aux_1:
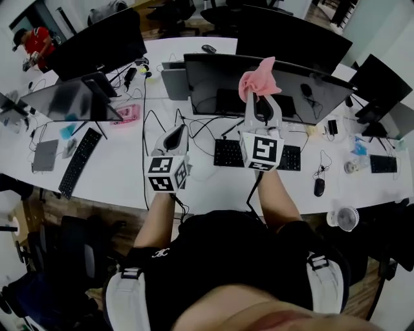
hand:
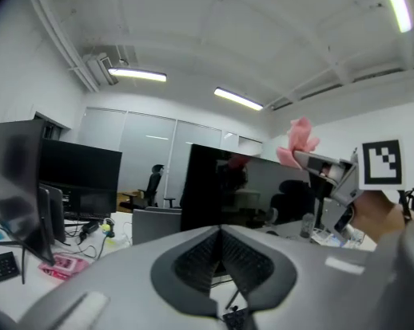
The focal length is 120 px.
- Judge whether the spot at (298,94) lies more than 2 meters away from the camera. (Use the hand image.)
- Yes
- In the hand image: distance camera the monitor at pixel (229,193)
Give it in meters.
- 0.29 meters
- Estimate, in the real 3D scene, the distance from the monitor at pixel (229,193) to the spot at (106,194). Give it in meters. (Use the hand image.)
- 0.70 meters
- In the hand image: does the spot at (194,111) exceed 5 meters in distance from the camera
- No
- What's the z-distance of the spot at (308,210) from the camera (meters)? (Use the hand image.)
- 0.39 meters
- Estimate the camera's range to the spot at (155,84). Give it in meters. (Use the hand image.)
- 2.55 meters
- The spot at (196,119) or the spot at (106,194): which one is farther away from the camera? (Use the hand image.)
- The spot at (196,119)
